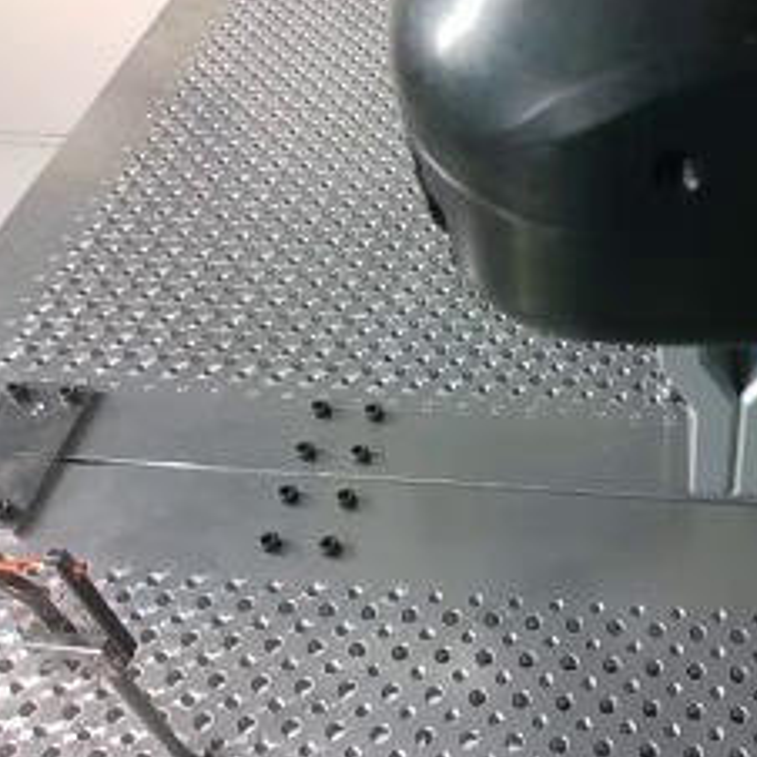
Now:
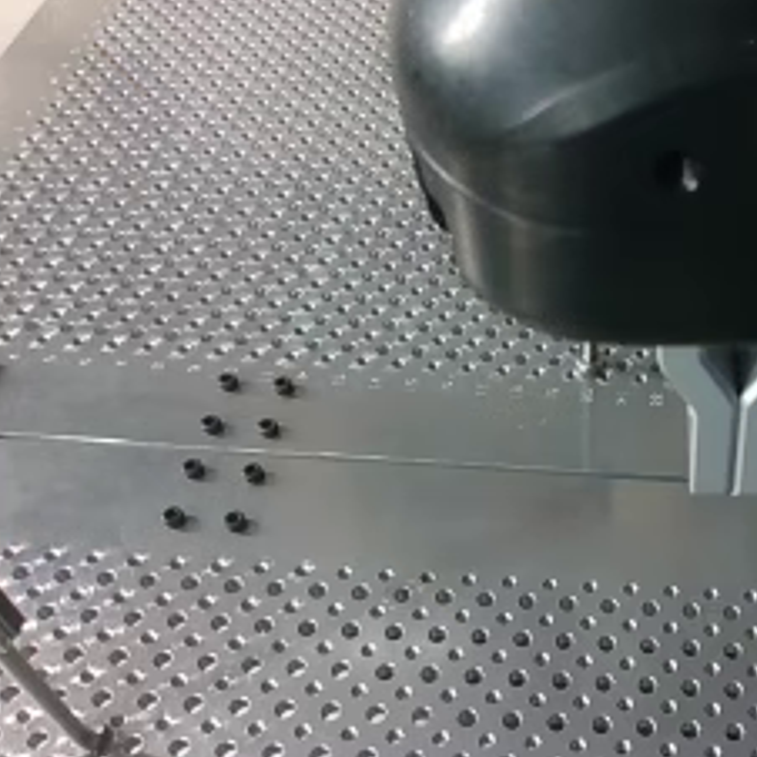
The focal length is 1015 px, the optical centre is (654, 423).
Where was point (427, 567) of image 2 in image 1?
[516, 593]
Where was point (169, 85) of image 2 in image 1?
[257, 118]
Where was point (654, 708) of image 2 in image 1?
[746, 738]
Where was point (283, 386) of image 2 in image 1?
[373, 413]
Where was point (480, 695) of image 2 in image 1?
[571, 721]
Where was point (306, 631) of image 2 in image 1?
[399, 655]
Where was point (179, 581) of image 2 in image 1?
[276, 605]
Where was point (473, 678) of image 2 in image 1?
[564, 704]
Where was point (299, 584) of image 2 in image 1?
[392, 608]
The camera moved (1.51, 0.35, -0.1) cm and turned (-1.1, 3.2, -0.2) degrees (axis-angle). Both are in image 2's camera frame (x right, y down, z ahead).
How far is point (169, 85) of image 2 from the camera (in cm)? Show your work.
In image 1: (257, 118)
Lens distortion: small
Corrected for the turn = (257, 118) rotated by (1.1, -3.2, 0.2) degrees = (189, 87)
Disparity in x = 189 − 169 = 20 px
Pixels from centre = 189 − 654 = -465 px
Depth = (focal length × move right − pixels from centre × move ahead) ÷ disparity = (1015 × 1.51 − (-465) × (-0.1)) ÷ 20 = (1532.65 − 46.5) ÷ 20 = 1486.15 ÷ 20 = 74.3 cm
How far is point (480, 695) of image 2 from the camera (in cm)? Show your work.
In image 1: (571, 721)
Lens distortion: small
Corrected for the turn = (571, 721) rotated by (1.1, -3.2, 0.2) degrees = (513, 701)
Disparity in x = 513 − 480 = 33 px
Pixels from centre = 513 − 654 = -141 px
Depth = (focal length × move right − pixels from centre × move ahead) ÷ disparity = (1015 × 1.51 − (-141) × (-0.1)) ÷ 33 = (1532.65 − 14.1) ÷ 33 = 1518.55 ÷ 33 = 46.0 cm
